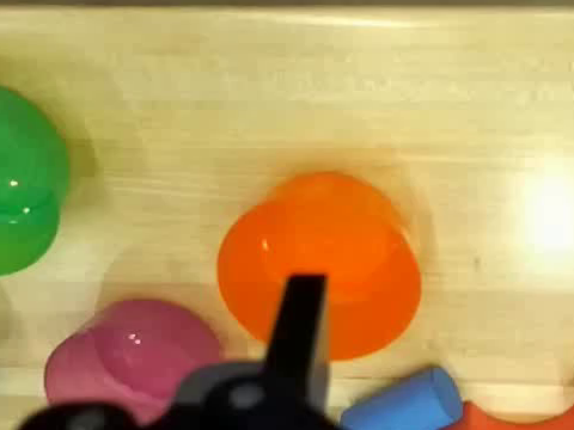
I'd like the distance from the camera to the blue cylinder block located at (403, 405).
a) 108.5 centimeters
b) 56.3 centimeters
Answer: b
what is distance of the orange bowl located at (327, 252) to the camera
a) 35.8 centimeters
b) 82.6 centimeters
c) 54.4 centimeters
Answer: c
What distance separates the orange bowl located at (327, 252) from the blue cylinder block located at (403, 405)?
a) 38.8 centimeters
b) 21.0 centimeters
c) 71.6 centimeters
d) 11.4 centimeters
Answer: d
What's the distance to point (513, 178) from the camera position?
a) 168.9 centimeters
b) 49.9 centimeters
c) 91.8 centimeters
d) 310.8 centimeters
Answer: b
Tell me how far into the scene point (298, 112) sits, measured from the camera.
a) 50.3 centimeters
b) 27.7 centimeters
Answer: a
